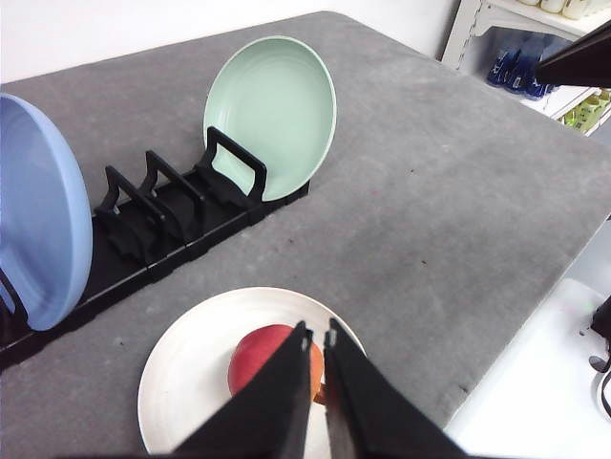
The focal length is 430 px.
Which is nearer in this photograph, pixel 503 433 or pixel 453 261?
pixel 503 433

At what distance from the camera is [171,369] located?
0.39m

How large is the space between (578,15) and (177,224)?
59.30 inches

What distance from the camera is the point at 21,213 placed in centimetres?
42.0

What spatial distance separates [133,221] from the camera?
19.96 inches

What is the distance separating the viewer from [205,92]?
29.76 inches

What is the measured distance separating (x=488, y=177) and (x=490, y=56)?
1307 millimetres

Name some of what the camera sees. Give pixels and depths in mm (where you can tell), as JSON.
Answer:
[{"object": "dish rack", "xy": [172, 220]}, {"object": "white plate", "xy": [192, 369], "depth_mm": 400}, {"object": "blue plate", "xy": [39, 244], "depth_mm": 409}, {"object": "pomegranate", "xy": [262, 355]}, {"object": "table", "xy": [449, 210], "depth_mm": 620}, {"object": "pale green plate", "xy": [276, 109], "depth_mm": 567}]

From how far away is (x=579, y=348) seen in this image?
19.11 inches

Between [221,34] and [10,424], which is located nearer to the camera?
[10,424]

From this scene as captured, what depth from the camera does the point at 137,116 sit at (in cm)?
67.6

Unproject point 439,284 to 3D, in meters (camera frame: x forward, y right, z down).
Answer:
(0.522, 0.146, 0.067)

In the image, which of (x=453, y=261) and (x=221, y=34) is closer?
(x=453, y=261)

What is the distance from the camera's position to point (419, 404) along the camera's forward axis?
1.362 feet

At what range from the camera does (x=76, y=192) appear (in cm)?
32.0

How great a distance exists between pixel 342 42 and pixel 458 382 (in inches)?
31.33

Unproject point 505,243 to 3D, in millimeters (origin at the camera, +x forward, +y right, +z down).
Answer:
(590, 254, 20)

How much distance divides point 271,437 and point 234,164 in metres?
0.52
